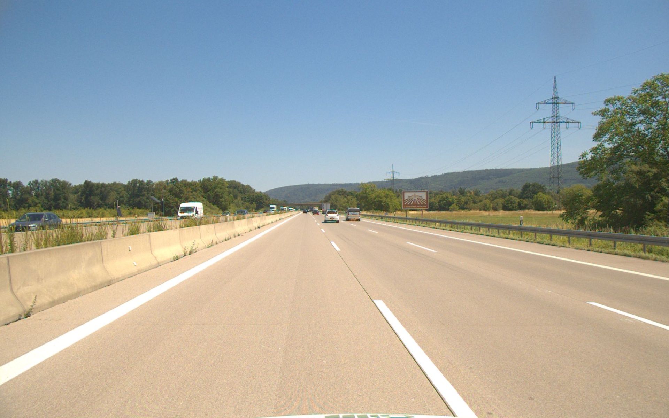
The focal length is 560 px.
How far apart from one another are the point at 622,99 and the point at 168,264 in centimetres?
3478

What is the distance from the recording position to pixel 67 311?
27.4 ft

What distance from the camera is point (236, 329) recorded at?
287 inches

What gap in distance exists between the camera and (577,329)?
753cm

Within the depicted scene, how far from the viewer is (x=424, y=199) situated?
77.4 metres

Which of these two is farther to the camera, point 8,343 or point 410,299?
point 410,299

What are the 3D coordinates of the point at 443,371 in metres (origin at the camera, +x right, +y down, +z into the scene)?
(1.01, 1.53, 5.47)

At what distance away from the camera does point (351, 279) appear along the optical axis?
12642 mm

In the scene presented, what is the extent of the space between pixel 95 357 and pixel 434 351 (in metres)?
3.59

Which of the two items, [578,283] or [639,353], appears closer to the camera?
[639,353]

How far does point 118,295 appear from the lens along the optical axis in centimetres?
993

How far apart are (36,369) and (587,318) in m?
7.16

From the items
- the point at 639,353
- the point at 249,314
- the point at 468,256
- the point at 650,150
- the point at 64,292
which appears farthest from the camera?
the point at 650,150

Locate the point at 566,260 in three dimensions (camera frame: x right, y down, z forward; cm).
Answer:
(739, 171, 1840)

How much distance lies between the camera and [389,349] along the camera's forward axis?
6.35m

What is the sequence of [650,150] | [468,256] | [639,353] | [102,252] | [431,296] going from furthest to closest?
1. [650,150]
2. [468,256]
3. [102,252]
4. [431,296]
5. [639,353]

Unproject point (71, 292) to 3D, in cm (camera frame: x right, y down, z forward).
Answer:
(-445, 137, 931)

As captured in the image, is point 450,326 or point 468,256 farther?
point 468,256

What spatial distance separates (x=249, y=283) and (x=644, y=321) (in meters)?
7.28

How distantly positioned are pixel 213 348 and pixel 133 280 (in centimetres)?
647

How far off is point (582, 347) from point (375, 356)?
2507mm

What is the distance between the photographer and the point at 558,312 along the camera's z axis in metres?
8.79

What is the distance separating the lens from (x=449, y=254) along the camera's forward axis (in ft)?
67.1
